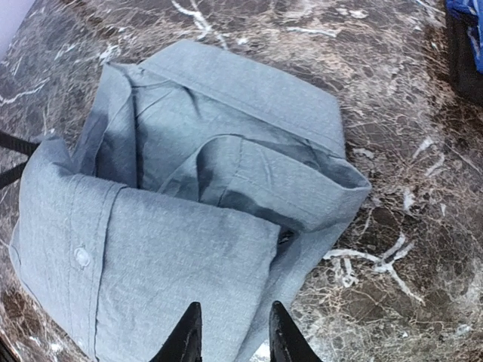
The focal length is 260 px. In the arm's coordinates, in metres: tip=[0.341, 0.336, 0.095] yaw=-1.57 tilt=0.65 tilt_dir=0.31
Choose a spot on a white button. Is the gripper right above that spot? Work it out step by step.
White button: pixel (83, 258)
Going straight down, the gripper lands at: (254, 286)
Gap right in the picture: about -0.095 m
Gap up in the picture: about 0.014 m
Picture right, in the arm's axes = (cos(yaw), sin(yaw)) = (cos(-1.57), sin(-1.57)) = (0.001, -1.000)
Picture up, in the arm's axes = (-sin(yaw), cos(yaw)) = (1.000, 0.001)
Move = gap right * picture right + gap up * picture up = -0.095 * (0.001, -1.000) + 0.014 * (1.000, 0.001) = (0.014, 0.095) m
Goal = tip + move = (0.341, 0.336) + (0.014, 0.095) = (0.355, 0.431) m
Length of the move = sqrt(0.014^2 + 0.095^2) = 0.096 m
Lined up (within 0.02 m)? 0.096 >= 0.02, so no
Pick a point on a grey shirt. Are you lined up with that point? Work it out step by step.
Grey shirt: pixel (208, 152)
Going straight down, the gripper lands at: (254, 286)
Gap right in the picture: about -0.030 m
Gap up in the picture: about 0.082 m
Picture right, in the arm's axes = (cos(yaw), sin(yaw)) = (cos(-1.57), sin(-1.57)) = (0.001, -1.000)
Picture up, in the arm's axes = (-sin(yaw), cos(yaw)) = (1.000, 0.001)
Move = gap right * picture right + gap up * picture up = -0.030 * (0.001, -1.000) + 0.082 * (1.000, 0.001) = (0.082, 0.030) m
Goal = tip + move = (0.341, 0.336) + (0.082, 0.030) = (0.423, 0.366) m
Length of the move = sqrt(0.082^2 + 0.030^2) = 0.087 m
Lined up (within 0.02 m)? 0.087 >= 0.02, so no
